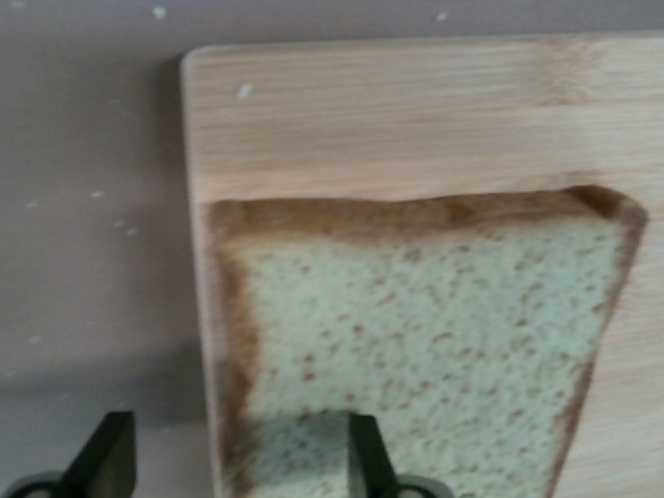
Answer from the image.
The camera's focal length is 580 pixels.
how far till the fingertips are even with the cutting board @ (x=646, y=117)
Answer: 0.8 cm
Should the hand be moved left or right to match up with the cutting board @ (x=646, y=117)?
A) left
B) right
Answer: B)
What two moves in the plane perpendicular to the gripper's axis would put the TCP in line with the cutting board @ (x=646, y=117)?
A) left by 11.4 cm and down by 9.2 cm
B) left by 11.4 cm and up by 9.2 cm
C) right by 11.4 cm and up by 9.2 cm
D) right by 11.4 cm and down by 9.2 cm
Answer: C)
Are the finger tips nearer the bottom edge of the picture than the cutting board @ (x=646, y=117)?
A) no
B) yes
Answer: B)
